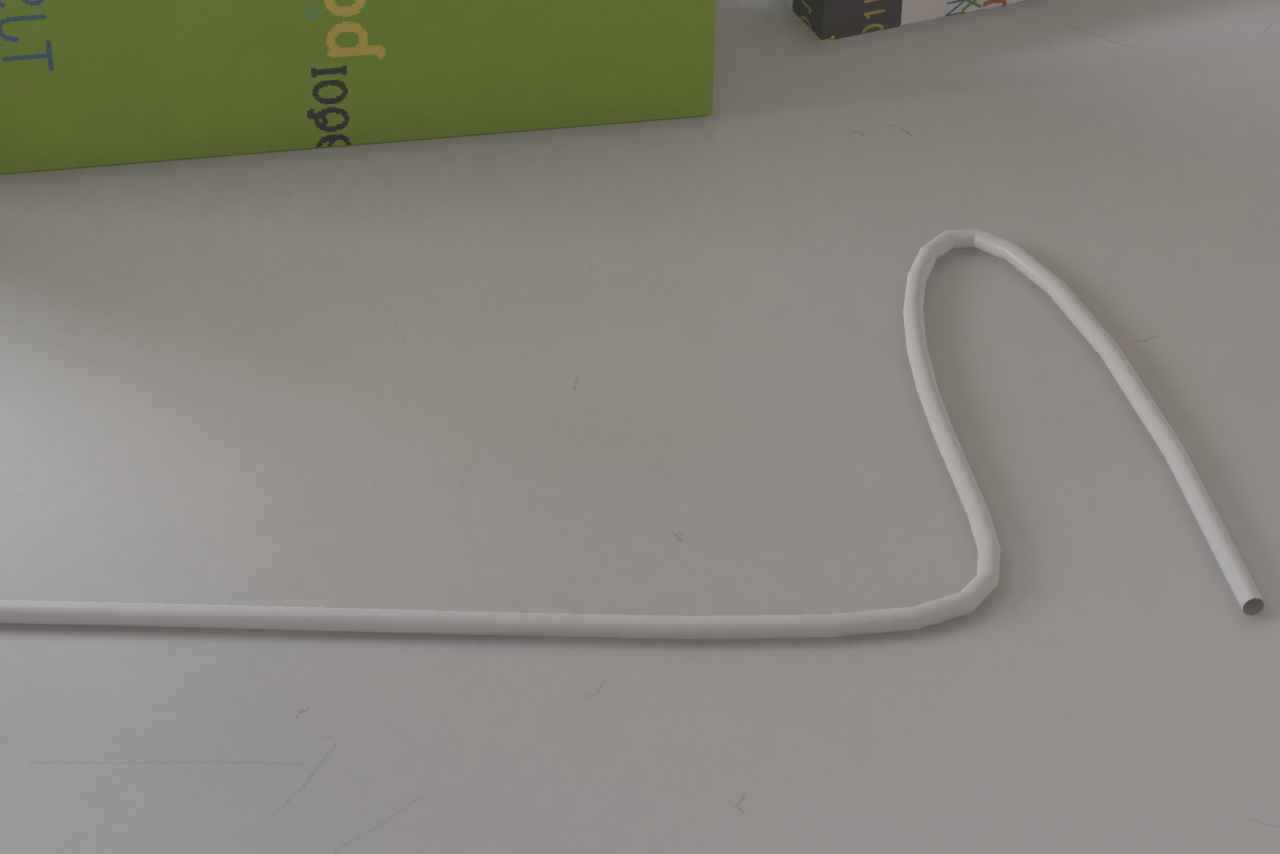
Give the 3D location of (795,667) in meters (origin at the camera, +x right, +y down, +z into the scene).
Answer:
(0.022, 0.034, 0.397)

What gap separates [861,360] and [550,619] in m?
0.085

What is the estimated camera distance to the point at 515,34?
0.502 metres

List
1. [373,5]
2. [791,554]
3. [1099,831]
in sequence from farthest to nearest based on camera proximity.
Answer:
[373,5]
[791,554]
[1099,831]

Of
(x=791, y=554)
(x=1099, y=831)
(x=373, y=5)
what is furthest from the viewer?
(x=373, y=5)

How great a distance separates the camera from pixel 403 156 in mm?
508

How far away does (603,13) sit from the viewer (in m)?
0.503

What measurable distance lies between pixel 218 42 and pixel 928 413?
145mm

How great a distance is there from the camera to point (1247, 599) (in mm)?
406

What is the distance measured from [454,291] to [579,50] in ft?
0.197

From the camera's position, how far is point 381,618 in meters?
0.400

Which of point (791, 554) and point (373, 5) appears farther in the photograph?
point (373, 5)

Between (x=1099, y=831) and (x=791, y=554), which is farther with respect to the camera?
(x=791, y=554)

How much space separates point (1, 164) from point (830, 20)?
6.29 inches

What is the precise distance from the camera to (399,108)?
50.7 centimetres

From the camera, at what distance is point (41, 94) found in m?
0.492

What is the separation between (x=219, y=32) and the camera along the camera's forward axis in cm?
49.1

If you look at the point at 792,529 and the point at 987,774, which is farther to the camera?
the point at 792,529

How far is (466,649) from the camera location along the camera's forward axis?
0.399 metres

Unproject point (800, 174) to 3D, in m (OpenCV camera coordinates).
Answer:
(0.029, -0.046, 0.505)

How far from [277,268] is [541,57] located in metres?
0.066

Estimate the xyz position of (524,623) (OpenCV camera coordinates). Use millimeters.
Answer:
(-16, 28, 399)

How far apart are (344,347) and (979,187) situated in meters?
0.121
